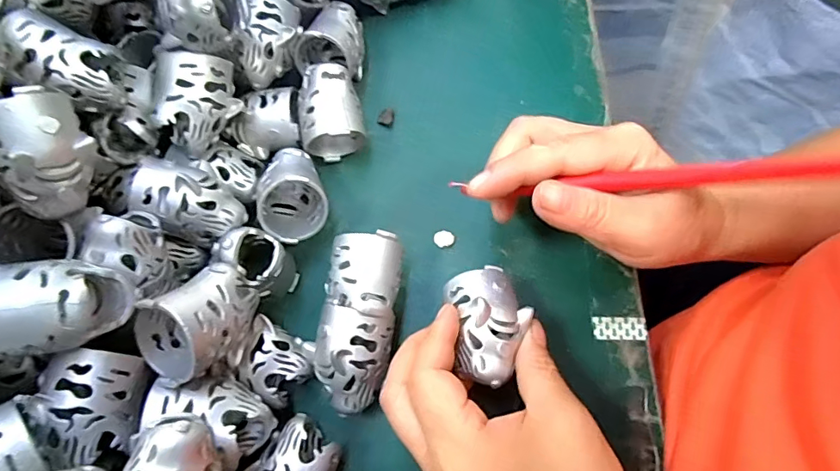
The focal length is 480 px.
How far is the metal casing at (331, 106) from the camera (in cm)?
29.5
